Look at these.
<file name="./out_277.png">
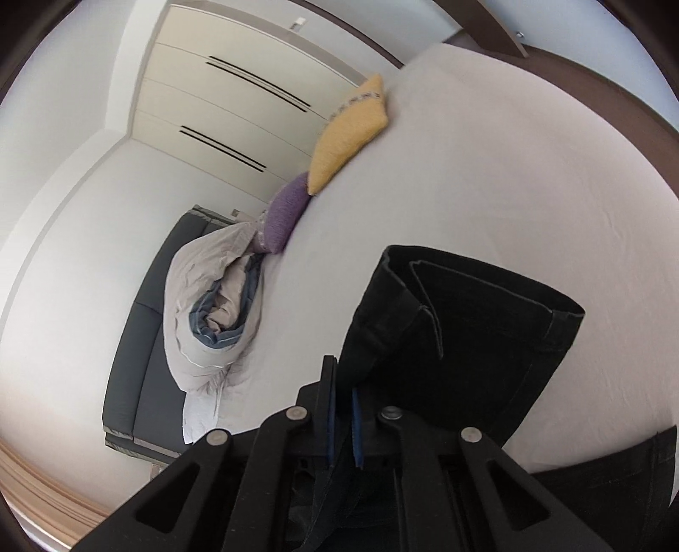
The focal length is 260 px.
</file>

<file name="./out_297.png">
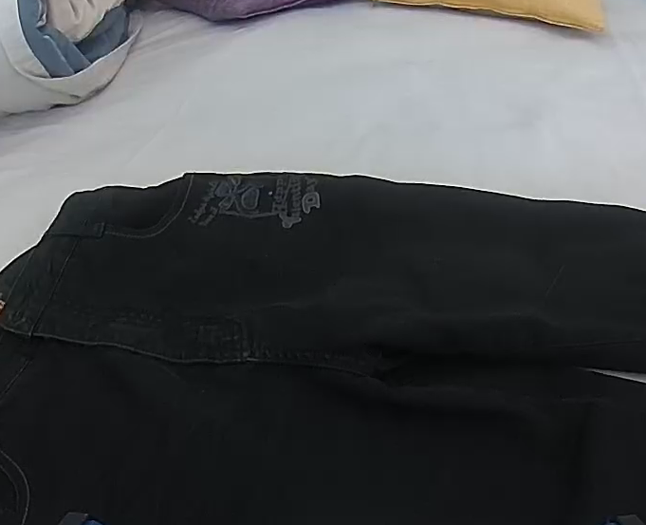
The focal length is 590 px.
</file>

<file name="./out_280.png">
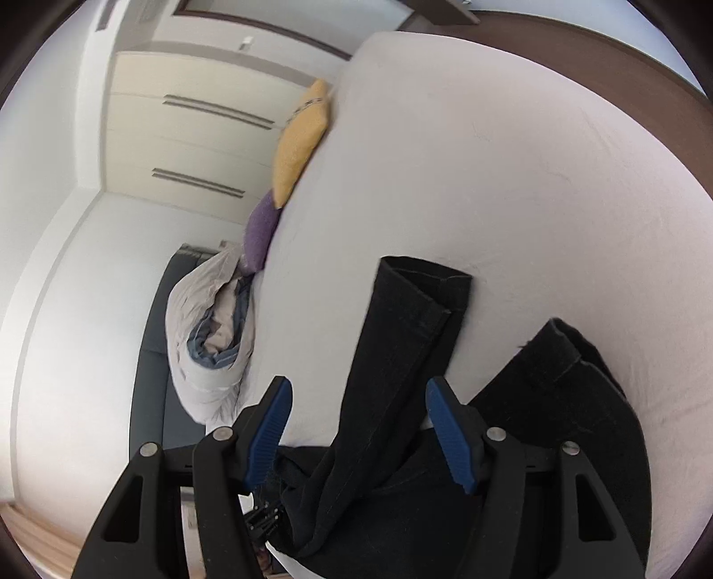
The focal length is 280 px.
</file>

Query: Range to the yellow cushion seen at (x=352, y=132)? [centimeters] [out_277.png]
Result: Roughly 62.0 centimeters.
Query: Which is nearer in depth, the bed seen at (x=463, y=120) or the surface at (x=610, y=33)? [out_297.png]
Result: The bed seen at (x=463, y=120) is nearer the lens.
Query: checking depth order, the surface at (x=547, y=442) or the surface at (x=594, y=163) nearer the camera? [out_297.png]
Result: the surface at (x=547, y=442)
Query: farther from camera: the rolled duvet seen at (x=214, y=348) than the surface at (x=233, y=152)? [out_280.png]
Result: Nope.
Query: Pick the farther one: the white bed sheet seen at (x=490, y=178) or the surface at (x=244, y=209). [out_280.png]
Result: My answer is the surface at (x=244, y=209).
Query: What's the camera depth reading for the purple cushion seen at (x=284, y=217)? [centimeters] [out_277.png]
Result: The purple cushion seen at (x=284, y=217) sits about 90.1 centimeters away.
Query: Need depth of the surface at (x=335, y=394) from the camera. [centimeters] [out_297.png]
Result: 32.1 centimeters from the camera.
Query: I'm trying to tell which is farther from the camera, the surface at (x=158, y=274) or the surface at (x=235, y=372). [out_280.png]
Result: It's the surface at (x=158, y=274).
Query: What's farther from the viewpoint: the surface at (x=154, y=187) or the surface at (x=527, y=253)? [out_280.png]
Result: I'd go with the surface at (x=154, y=187).
